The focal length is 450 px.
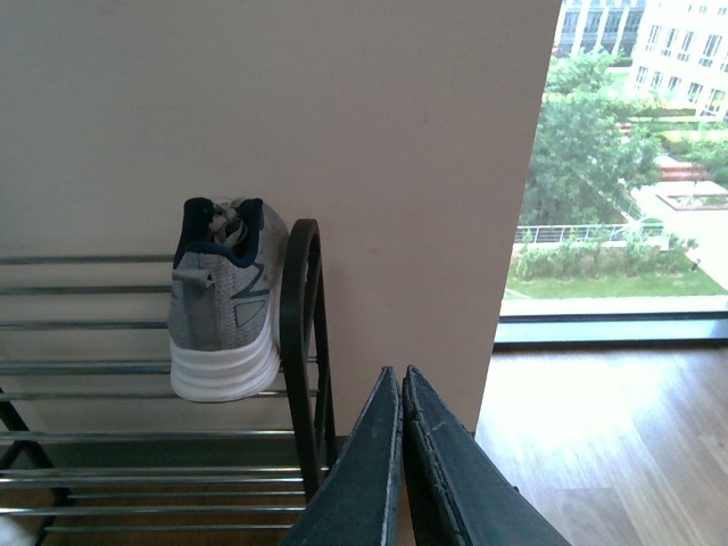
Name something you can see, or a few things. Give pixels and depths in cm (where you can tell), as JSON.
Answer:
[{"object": "placed sneaker", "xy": [228, 307], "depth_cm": 28.7}, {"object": "bright window", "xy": [614, 159]}]

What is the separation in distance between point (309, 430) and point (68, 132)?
36.5 centimetres

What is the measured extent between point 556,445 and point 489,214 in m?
0.641

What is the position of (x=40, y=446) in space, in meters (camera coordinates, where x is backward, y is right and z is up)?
(-0.693, -0.501, -0.260)

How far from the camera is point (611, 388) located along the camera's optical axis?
1.066 m

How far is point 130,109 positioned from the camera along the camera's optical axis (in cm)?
42.4

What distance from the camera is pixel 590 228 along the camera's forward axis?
110.2cm

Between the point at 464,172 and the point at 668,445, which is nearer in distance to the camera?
the point at 464,172

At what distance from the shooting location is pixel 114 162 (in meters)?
0.450

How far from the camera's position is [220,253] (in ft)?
0.913

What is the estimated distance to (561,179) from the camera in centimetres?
102.4

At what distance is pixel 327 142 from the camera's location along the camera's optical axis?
1.473ft

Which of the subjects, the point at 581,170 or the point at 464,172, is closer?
the point at 464,172

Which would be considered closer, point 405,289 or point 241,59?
point 241,59

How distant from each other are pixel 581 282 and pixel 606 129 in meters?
0.414

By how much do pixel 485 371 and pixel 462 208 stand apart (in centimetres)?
25.8

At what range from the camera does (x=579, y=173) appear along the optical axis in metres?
1.014

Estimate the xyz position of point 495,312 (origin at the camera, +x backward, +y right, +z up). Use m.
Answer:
(-0.576, 0.167, -0.043)
